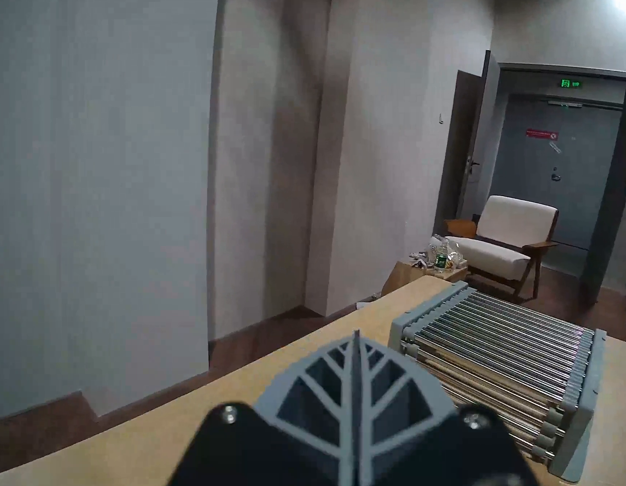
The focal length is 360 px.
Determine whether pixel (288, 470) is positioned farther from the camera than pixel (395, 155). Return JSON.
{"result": false}

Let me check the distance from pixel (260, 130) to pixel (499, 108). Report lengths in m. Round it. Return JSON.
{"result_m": 5.2}

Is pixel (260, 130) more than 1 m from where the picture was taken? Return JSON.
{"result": true}

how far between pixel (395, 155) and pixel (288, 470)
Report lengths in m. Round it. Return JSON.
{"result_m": 2.4}

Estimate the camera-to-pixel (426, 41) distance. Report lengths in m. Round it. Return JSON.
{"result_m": 2.3}

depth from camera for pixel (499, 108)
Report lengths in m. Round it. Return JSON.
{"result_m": 5.3}

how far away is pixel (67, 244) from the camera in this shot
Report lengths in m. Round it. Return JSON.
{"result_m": 1.1}

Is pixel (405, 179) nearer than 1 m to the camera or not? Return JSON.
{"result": false}

